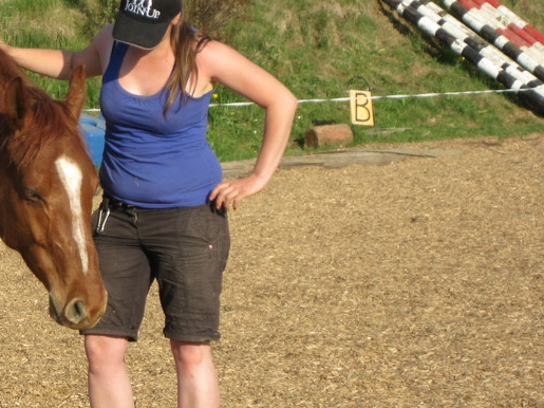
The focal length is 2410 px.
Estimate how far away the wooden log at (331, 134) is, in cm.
1962.5
